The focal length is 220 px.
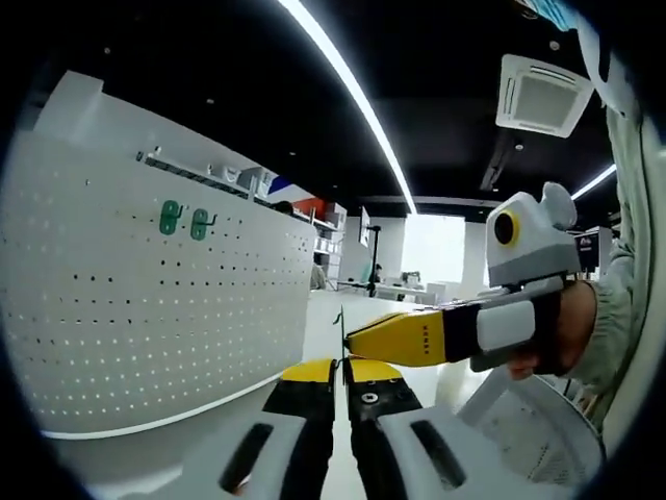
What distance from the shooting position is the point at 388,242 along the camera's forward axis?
18.986 ft

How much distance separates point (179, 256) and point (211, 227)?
0.222 feet

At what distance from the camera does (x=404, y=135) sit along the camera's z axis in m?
2.674

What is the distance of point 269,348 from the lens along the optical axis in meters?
0.422

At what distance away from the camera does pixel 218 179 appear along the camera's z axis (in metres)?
2.212

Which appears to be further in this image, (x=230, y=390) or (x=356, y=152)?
(x=356, y=152)

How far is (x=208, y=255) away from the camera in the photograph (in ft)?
0.938

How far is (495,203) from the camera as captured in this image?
13.542 feet

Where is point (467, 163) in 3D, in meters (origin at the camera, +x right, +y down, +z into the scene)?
(2.163, -1.521, 2.964)

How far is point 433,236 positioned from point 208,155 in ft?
17.131

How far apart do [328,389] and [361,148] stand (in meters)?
3.555

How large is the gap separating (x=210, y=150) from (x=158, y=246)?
122.35 inches

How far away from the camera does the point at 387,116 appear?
7.595ft

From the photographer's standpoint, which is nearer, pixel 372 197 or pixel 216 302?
pixel 216 302

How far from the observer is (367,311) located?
1.369m

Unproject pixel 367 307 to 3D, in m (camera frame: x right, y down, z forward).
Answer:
(0.217, 0.374, 1.524)

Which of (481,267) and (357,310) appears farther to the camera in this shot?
(481,267)
